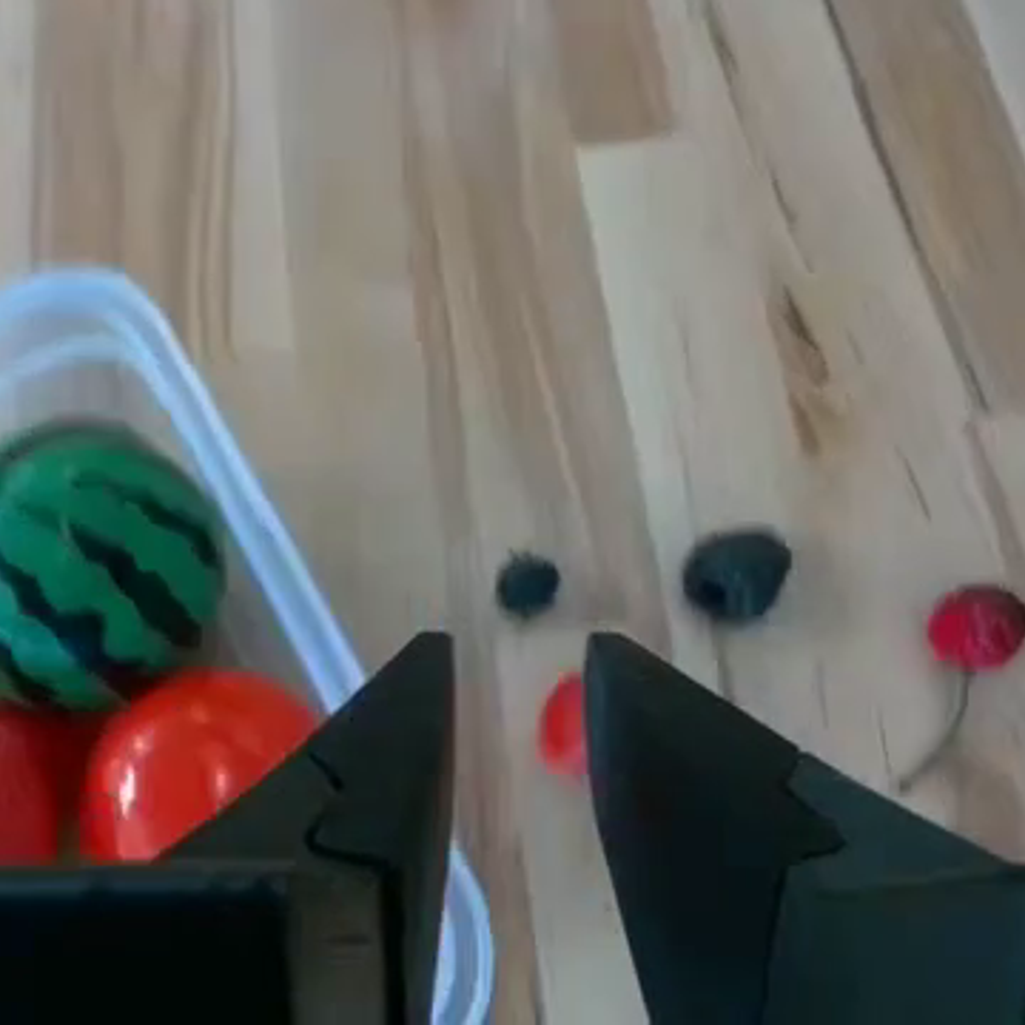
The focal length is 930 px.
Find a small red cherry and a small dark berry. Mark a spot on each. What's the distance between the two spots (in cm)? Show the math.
Small red cherry: at (978, 624), depth ≈ 21.2 cm
Small dark berry: at (738, 565), depth ≈ 21.5 cm
Offset in the image plane ≈ 5.7 cm
Depth offset = 21.5 − 21.2 = 0.3 cm
Straight-line distance = √(offset in the image plane² + depth offset²) = √(5.7² + 0.3²) = 5.7 cm
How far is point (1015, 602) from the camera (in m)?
0.210
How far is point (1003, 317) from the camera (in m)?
0.256
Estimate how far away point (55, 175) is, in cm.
28.0
